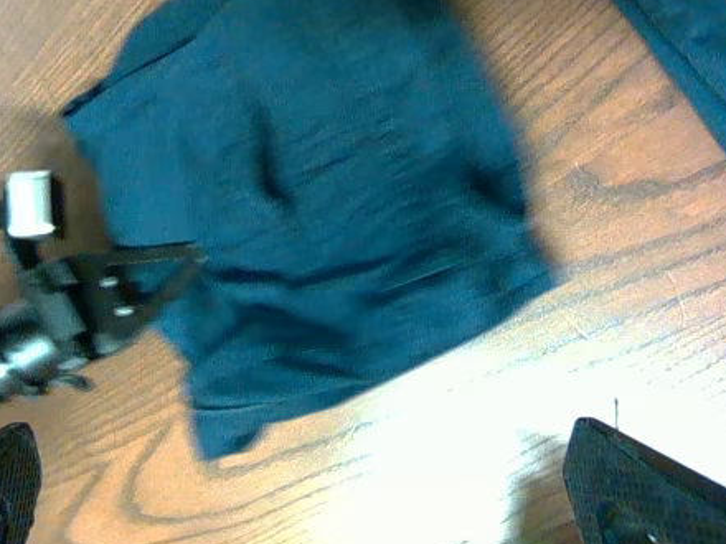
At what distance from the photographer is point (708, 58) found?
0.264 metres

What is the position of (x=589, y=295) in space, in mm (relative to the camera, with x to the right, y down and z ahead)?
(118, 13, 298)

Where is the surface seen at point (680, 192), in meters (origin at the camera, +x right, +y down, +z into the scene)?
(0.154, -0.039, 0.281)

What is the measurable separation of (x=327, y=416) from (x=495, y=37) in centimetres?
24.8

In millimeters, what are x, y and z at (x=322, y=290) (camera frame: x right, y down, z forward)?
(-26, 12, 331)

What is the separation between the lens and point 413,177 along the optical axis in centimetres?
31.1

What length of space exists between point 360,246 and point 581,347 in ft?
0.433

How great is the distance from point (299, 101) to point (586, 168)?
16.4 cm

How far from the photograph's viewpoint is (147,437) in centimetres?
40.4

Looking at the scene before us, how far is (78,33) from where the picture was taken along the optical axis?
382 mm

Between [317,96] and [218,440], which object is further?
[218,440]

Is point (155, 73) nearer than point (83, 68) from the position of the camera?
Yes

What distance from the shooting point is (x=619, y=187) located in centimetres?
28.8

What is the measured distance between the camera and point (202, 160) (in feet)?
1.141

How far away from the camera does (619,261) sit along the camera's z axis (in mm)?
292

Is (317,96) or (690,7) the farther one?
(317,96)

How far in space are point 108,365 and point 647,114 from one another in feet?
1.302

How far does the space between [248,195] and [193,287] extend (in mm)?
80

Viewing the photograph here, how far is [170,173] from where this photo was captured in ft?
1.185

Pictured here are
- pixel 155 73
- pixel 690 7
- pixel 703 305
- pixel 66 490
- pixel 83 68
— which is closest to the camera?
pixel 690 7

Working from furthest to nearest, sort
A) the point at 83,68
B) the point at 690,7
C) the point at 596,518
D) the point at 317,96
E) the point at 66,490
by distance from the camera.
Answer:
the point at 66,490 > the point at 83,68 > the point at 317,96 > the point at 690,7 > the point at 596,518

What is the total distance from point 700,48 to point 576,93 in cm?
5.2

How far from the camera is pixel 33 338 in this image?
0.997 feet
